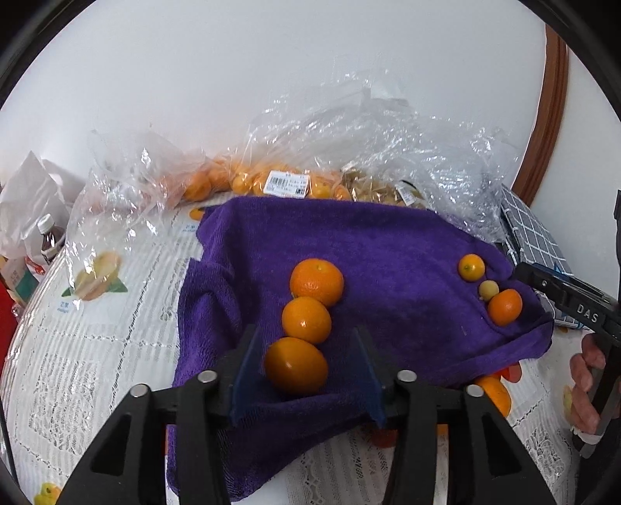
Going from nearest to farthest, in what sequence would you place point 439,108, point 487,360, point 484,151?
point 487,360
point 484,151
point 439,108

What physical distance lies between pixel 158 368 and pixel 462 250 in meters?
0.355

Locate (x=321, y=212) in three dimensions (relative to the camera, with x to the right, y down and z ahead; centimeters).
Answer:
(1.6, -6.2, 25.5)

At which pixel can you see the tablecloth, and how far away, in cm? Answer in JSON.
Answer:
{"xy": [116, 310], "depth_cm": 15.1}

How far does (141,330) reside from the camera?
145mm

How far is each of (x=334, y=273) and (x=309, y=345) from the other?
62mm

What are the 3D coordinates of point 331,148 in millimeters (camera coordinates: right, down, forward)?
(38, -183, 328)

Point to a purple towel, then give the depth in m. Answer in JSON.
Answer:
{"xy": [388, 248], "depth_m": 0.258}

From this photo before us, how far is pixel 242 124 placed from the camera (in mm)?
322

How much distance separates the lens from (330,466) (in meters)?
0.101

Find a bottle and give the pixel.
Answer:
(51, 235)

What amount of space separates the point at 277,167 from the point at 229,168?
72 mm

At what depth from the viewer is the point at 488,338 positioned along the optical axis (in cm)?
17.4

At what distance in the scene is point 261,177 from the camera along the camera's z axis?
311 mm

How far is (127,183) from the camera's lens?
20.6 centimetres

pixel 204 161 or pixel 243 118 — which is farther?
pixel 243 118

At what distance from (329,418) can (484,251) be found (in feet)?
0.950

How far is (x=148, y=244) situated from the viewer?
0.710 ft

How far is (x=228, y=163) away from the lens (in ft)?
1.035

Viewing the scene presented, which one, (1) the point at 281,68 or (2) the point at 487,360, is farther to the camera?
(1) the point at 281,68
